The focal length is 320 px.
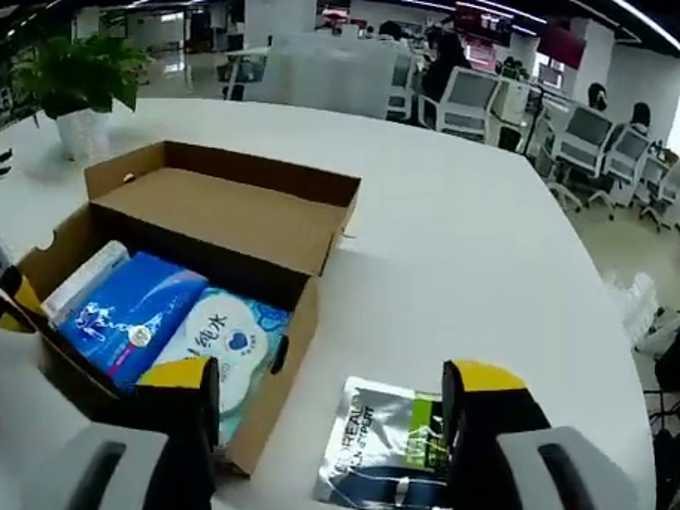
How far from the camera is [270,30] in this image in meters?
3.964

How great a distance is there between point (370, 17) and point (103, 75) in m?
5.388

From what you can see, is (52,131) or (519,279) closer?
(519,279)

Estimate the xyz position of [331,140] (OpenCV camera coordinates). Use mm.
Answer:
(-17, -272, 719)

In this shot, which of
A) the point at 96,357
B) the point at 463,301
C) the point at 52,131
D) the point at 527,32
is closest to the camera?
the point at 96,357

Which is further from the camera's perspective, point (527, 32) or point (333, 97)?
point (527, 32)

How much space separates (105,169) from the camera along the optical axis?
30.0 cm

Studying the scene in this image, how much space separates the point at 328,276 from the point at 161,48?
20.434 ft

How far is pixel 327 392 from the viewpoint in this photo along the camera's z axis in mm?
265

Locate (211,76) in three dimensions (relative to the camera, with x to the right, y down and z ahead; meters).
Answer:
(-1.998, -2.774, 4.063)

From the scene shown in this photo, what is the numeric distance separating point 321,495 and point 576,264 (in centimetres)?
53.0

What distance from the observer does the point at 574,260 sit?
1.509 ft

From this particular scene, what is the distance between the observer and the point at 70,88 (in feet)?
1.354

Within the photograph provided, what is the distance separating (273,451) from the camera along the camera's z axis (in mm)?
217

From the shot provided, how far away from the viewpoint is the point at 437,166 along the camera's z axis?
2.226ft

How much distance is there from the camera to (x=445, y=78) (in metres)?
2.026

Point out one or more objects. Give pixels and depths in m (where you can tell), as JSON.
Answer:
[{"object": "white pack", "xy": [224, 346], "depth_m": 0.216}, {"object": "white table", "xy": [474, 261], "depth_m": 0.429}, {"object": "blue pack", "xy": [136, 316], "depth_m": 0.223}, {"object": "box", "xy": [290, 373]}, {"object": "potted plant", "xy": [84, 84], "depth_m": 0.434}]

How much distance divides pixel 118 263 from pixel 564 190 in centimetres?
347.0
